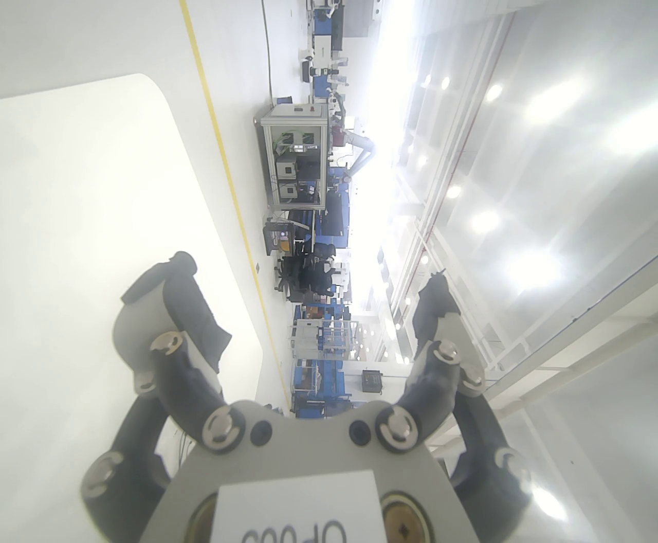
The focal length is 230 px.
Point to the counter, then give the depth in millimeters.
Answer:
(76,179), 249 millimeters

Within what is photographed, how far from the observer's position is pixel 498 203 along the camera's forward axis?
4.762 m

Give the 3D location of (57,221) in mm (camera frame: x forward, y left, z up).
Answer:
(231, 261, 49)

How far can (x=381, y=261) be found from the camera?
7857mm

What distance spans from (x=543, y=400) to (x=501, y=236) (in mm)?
3077

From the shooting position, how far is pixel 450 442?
5.100 m

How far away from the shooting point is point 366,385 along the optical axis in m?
5.975

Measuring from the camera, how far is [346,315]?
263.74 inches

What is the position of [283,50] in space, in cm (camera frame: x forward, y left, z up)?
(404.4, 58.2, 386.2)

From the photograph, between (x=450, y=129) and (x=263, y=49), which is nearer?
(x=263, y=49)

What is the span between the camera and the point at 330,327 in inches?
237.74

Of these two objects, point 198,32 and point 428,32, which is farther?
point 428,32

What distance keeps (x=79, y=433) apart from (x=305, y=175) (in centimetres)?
372.5

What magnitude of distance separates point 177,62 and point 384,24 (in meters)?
7.375

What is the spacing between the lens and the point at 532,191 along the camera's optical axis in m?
4.094

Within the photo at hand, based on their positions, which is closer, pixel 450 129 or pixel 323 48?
pixel 450 129

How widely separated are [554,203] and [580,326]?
1.995 m

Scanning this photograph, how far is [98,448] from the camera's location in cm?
27.8
